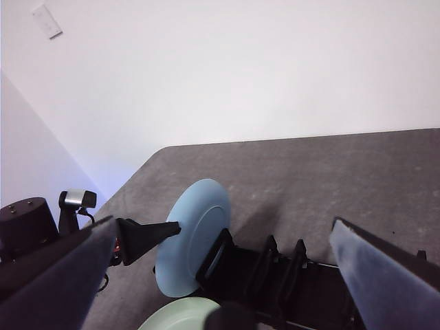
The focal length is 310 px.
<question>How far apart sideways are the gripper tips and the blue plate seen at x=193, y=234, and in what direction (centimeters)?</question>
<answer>left by 4.7 centimetres</answer>
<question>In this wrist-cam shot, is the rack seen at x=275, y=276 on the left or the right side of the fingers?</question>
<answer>right</answer>
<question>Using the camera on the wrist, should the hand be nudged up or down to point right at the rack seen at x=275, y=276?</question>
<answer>down</answer>
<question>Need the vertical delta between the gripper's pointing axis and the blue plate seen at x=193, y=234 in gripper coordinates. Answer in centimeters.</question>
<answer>down by 19.6 centimetres</answer>
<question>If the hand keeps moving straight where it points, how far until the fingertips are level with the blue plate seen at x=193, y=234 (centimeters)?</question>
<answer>28.1 centimetres</answer>
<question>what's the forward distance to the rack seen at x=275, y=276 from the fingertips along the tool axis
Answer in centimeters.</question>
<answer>28.9 centimetres</answer>
